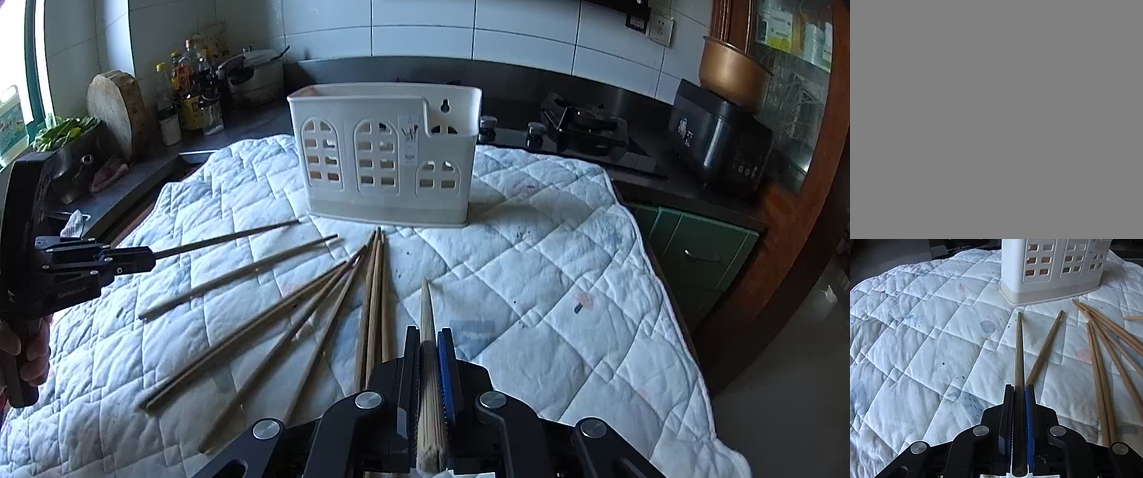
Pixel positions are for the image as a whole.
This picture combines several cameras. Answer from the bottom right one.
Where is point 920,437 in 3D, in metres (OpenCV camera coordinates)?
(-0.073, 0.076, 0.173)

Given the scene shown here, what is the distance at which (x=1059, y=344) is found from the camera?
0.24m

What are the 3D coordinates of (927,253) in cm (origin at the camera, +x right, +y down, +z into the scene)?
(-21.2, -30.0, 51.7)

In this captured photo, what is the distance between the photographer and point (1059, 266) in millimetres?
264

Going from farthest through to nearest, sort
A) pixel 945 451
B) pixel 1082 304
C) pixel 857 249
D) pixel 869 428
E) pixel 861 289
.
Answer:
pixel 857 249
pixel 861 289
pixel 1082 304
pixel 869 428
pixel 945 451

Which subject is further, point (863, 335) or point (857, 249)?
point (857, 249)

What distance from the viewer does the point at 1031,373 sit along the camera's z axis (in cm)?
21.5

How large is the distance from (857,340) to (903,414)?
0.15 meters

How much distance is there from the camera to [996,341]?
9.83 inches

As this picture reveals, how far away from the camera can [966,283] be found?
34.6cm

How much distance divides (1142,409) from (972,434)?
192 mm

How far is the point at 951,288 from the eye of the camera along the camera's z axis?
0.34m

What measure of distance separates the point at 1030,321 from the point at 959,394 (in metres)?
0.14

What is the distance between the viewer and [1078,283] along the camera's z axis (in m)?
0.30

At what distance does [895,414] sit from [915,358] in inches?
2.96

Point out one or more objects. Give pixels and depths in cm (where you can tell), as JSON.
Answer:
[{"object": "white quilted cloth", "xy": [913, 337], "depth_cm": 25.8}, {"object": "dark wooden chopstick", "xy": [1018, 350]}, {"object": "white plastic utensil holder", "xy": [1052, 253], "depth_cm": 24.4}]

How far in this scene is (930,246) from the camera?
55.5 cm

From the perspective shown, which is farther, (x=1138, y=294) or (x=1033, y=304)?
(x=1138, y=294)
